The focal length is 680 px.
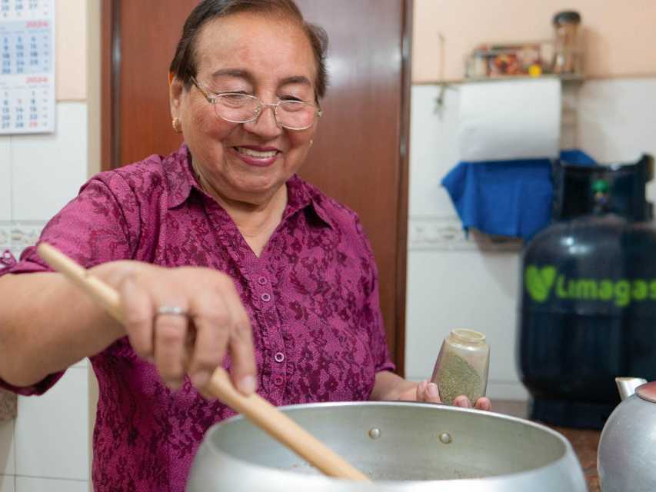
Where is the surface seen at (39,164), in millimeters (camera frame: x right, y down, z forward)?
(-887, -250, 2095)

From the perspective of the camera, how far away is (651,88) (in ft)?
6.47

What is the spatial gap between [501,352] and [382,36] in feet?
3.42

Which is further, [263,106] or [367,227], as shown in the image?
[367,227]

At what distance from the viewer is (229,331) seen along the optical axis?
470 millimetres

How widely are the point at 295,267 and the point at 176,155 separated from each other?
27 centimetres

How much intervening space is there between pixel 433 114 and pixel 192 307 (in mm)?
1737

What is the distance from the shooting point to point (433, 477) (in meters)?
0.60

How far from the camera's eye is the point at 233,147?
3.38ft

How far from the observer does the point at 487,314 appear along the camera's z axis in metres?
2.07

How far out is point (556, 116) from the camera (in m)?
1.88

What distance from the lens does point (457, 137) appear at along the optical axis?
6.62 ft

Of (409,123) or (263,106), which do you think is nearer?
(263,106)

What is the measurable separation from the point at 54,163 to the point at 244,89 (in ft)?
4.22

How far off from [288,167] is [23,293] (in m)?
0.52

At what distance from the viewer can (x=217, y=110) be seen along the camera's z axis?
3.29 ft

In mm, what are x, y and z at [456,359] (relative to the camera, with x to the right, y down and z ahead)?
(166, 146, 881)

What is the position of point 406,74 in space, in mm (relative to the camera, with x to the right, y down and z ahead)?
(243, -530, 2112)

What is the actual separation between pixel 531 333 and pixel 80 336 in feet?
4.17

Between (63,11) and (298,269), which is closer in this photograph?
(298,269)

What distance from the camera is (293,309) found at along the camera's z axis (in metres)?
1.04
